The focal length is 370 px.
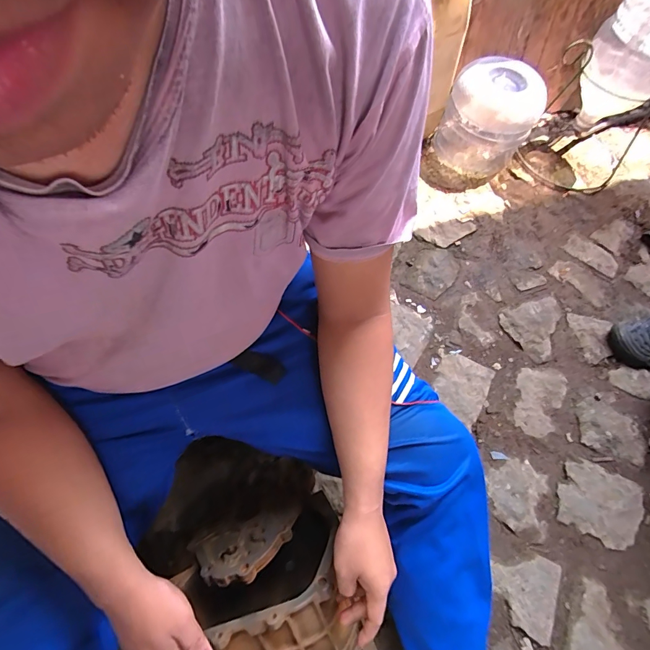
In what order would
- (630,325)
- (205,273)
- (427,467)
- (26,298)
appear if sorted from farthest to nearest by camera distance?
(630,325), (427,467), (205,273), (26,298)

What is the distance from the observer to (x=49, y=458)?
15.84 inches

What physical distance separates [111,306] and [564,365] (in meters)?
1.038

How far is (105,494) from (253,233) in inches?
14.64

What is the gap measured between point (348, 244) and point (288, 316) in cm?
18.0

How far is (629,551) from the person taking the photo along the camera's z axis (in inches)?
30.80

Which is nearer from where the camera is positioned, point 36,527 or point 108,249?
point 108,249

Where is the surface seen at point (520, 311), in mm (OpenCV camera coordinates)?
(531, -38, 1018)

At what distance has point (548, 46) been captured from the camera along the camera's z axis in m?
1.182

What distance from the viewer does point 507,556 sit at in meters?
0.773

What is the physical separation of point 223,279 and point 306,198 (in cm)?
10.7

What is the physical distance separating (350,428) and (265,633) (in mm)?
303

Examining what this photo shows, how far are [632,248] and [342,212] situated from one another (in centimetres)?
125.2

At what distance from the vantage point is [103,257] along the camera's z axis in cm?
24.2

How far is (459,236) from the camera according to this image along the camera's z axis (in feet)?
3.578

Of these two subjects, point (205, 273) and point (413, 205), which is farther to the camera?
point (413, 205)

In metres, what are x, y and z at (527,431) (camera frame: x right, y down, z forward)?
(0.476, 0.251, 0.881)

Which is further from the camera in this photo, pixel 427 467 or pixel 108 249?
pixel 427 467

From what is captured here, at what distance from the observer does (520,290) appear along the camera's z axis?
1.042 metres

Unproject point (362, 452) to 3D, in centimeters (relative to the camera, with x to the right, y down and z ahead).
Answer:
(4.6, 15.6, 45.7)

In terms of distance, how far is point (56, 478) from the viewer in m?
0.404

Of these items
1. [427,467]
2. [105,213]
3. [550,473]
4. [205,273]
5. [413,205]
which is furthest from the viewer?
[550,473]

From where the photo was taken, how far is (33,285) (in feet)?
0.825
